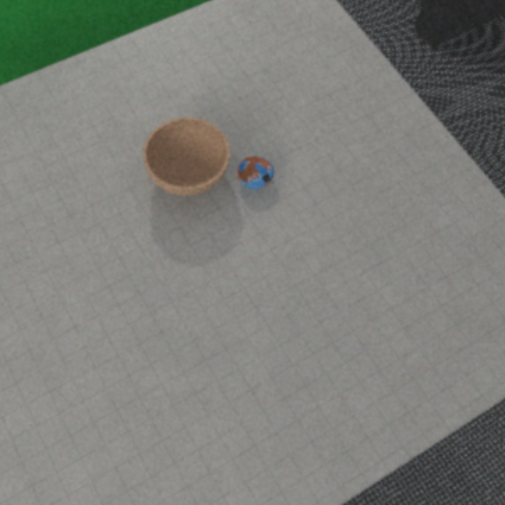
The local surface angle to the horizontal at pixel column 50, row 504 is 0°.
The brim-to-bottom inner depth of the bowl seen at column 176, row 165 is 1.9 inches.
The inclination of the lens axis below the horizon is 64°.
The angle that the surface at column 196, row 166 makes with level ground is 0°.
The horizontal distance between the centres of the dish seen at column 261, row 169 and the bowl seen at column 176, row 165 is 3.8 inches.
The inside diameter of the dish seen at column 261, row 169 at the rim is 2.0 inches.
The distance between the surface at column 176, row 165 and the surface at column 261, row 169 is 4.9 inches.
